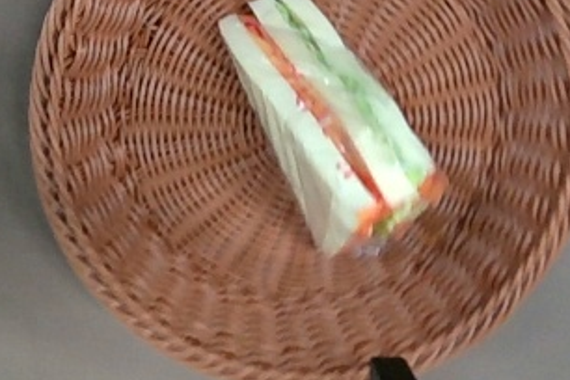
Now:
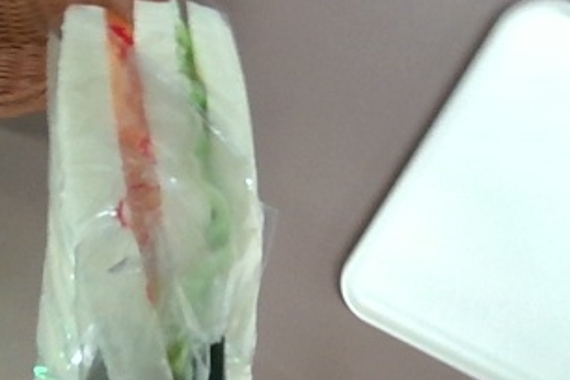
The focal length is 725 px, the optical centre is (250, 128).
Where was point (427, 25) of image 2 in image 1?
out of view
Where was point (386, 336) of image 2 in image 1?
out of view
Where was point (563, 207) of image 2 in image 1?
out of view
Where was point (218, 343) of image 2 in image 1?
on the gripper
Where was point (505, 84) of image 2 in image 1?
out of view
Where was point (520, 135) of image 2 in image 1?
out of view
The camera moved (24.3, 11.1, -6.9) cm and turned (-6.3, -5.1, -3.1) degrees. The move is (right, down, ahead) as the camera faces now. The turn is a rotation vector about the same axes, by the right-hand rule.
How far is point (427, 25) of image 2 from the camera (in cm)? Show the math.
In image 1: out of view, so can't triangulate
Estimated depth ≈ 48.6 cm
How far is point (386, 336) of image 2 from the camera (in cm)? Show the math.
In image 1: out of view, so can't triangulate
Estimated depth ≈ 55.6 cm
